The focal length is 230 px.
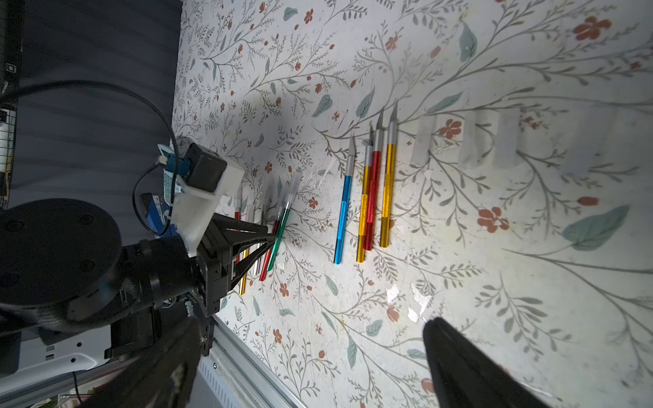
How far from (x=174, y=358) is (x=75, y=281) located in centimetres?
9.8

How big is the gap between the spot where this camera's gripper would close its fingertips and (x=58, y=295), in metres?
0.14

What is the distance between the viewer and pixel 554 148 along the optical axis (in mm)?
153

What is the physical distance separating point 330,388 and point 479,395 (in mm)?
245

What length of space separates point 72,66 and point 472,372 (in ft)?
2.76

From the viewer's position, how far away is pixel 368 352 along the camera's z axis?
233mm

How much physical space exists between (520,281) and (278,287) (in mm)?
267

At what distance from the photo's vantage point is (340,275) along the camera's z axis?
0.849ft

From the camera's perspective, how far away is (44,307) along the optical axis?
4.67 inches

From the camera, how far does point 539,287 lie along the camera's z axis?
0.508 feet

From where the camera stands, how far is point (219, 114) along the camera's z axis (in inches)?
18.39

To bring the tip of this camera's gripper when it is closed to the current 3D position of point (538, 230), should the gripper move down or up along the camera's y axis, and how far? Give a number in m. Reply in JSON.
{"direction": "up", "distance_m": 0.031}

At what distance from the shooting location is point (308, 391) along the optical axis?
0.28m

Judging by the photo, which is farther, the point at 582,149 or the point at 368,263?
the point at 368,263

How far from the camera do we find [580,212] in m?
0.14

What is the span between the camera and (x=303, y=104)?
0.31m

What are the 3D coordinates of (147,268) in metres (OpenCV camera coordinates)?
(-0.148, 0.056, 0.201)

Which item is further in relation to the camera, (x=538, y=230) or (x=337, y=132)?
(x=337, y=132)

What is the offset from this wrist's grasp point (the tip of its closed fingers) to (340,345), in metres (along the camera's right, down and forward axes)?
(0.027, 0.100, 0.159)

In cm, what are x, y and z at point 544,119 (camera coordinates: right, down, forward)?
(15.7, -5.2, 15.6)

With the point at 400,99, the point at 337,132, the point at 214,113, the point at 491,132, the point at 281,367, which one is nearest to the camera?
the point at 491,132

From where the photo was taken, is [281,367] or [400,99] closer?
[400,99]

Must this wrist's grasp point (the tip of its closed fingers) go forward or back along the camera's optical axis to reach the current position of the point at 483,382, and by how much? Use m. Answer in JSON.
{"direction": "back", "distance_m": 0.031}

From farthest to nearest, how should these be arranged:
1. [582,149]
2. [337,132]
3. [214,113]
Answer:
[214,113], [337,132], [582,149]

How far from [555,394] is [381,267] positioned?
13.2cm

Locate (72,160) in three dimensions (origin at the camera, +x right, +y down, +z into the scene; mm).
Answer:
(-585, -88, 549)
